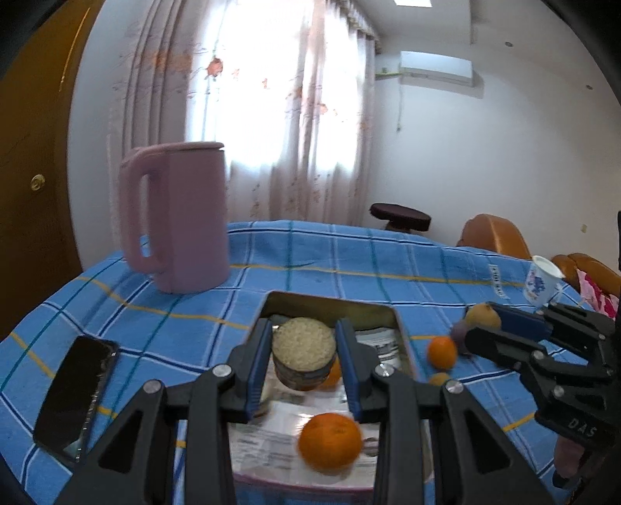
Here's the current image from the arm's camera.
Checking: how far is the spot at pixel column 261, row 316 from my camera right now?
=> 241 mm.
How far off is the spot at pixel column 372, row 213 from the spot at pixel column 296, row 276?
=> 1877 mm.
Work out how far the spot at pixel column 186, row 94 is from the spot at pixel column 261, row 316.
=> 937 mm.
